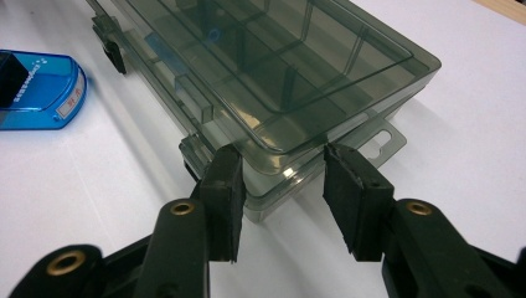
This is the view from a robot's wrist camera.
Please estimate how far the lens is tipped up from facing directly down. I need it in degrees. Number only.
31
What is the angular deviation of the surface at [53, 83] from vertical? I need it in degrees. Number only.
87
